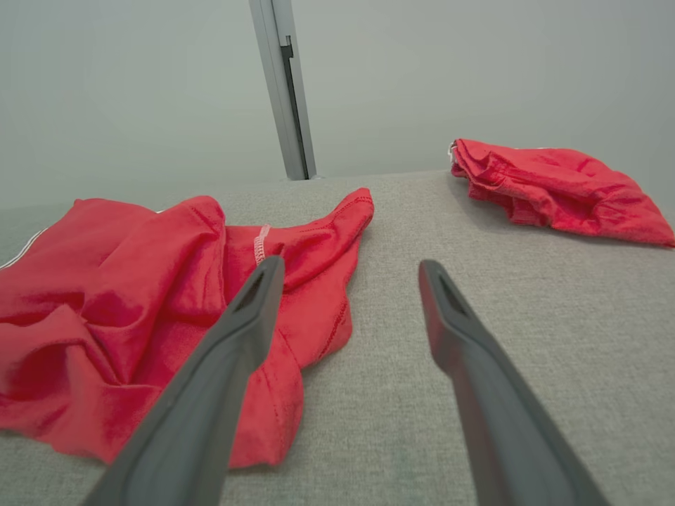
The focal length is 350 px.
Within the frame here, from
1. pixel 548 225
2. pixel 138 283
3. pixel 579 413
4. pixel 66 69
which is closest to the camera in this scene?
pixel 579 413

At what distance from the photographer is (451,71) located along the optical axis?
0.577m

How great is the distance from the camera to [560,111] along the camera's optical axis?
0.597 meters

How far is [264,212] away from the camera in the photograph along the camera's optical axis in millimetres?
345

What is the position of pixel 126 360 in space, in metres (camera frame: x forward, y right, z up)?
(0.174, -0.105, -0.054)

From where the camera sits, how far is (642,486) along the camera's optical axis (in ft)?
0.428

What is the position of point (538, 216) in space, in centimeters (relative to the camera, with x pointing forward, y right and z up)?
(26.6, 16.1, 3.0)

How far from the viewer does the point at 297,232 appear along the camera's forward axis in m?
0.245

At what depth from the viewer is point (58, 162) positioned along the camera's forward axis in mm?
734

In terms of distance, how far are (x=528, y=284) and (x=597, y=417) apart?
0.091 m

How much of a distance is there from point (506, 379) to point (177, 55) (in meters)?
0.716

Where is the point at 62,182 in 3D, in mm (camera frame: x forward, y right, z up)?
(762, -603, 156)

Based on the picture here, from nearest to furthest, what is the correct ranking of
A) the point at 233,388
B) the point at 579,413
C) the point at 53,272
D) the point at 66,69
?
the point at 233,388 → the point at 579,413 → the point at 53,272 → the point at 66,69

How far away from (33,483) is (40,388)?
0.044 metres

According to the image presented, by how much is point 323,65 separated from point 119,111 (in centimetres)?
40.2

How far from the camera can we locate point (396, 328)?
0.208 metres

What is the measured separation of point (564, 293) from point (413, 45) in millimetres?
508

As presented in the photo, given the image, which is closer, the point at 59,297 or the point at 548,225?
the point at 59,297

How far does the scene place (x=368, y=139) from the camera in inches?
26.00

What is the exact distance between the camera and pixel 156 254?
0.208 m

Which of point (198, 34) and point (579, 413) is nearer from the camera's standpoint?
point (579, 413)

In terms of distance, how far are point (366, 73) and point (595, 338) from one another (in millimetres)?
552

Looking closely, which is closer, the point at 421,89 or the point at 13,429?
the point at 13,429
